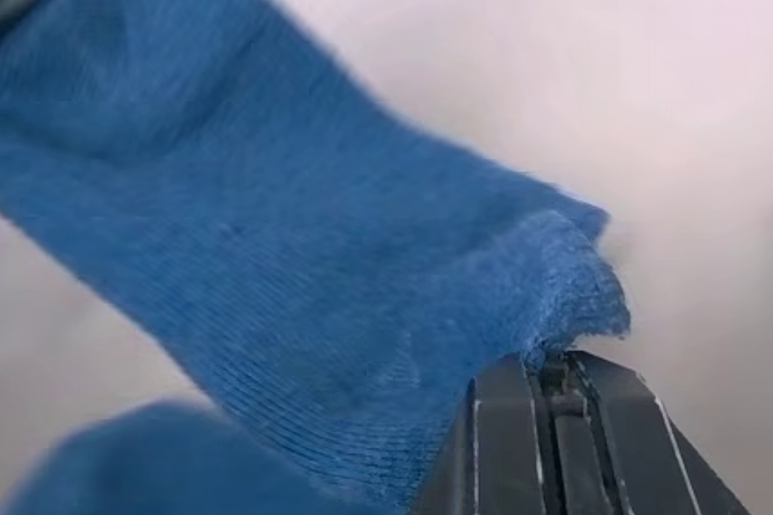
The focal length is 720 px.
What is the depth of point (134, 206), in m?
0.14
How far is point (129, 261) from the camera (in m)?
0.14
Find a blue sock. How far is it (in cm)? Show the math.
Position in the image: (331, 262)
Opposite edges: (171, 354), (349, 79)
Span in pixels = sqrt((349 - 171)^2 + (354 - 79)^2) = 328 px
Real span ≈ 6.9 cm
Depth = focal length * real span / span in pixels = 720 * 6.9 / 328 = 15.1 cm
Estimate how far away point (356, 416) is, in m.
0.12
